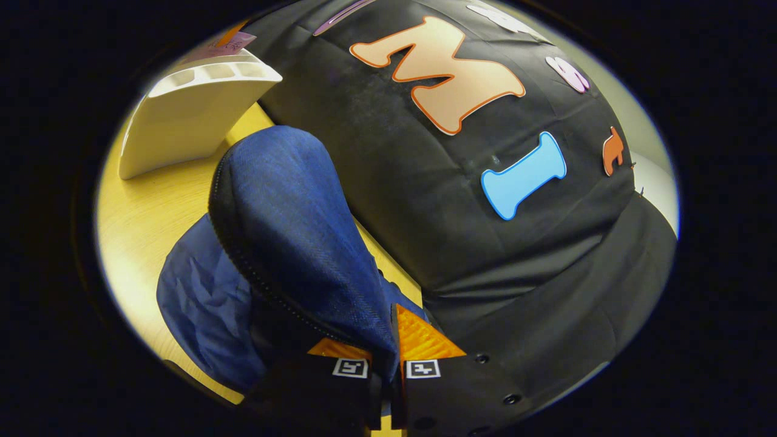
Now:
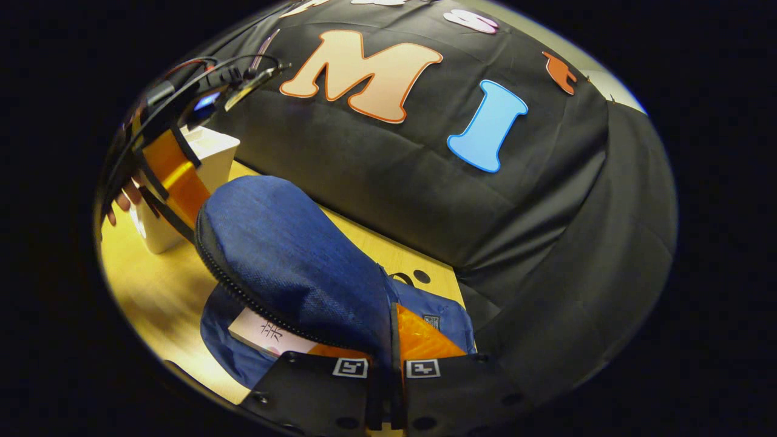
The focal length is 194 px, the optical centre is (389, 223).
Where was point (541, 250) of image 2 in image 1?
[504, 300]
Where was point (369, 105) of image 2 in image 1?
[430, 103]
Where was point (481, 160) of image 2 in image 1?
[501, 204]
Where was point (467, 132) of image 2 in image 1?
[504, 173]
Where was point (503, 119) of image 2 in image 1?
[540, 175]
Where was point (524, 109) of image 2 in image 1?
[562, 174]
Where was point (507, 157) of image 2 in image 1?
[523, 211]
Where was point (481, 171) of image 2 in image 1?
[496, 214]
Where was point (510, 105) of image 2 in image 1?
[553, 164]
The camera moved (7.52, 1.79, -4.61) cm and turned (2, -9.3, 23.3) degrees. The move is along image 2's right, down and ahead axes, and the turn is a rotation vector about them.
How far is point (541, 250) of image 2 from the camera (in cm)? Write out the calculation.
In image 1: (504, 300)
Lens distortion: too large to triangulate
Depth ≈ 55.4 cm
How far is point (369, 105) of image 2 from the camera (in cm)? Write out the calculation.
In image 1: (430, 103)
Lens distortion: too large to triangulate
Depth ≈ 40.8 cm
